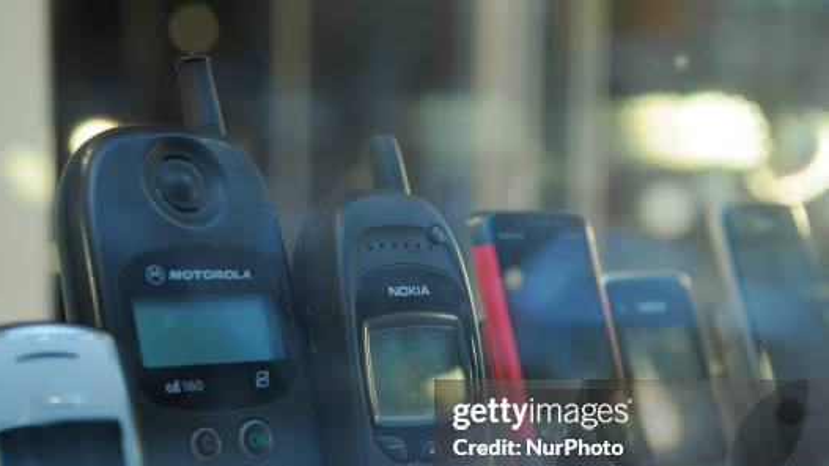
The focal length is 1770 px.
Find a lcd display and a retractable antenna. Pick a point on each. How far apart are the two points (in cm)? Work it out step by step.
Lcd display: at (208, 331), depth ≈ 46.5 cm
Retractable antenna: at (200, 95), depth ≈ 50.3 cm
Gap in the image plane ≈ 6.7 cm
Depth gap = 50.3 − 46.5 = 3.8 cm
Straight-line distance = √(gap in the image plane² + depth gap²) = √(6.7² + 3.8²) = 7.7 cm
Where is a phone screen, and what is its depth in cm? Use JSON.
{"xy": [554, 303], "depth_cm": 53.4}
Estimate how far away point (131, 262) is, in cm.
45.2
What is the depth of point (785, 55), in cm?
79.6
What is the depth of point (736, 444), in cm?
51.1
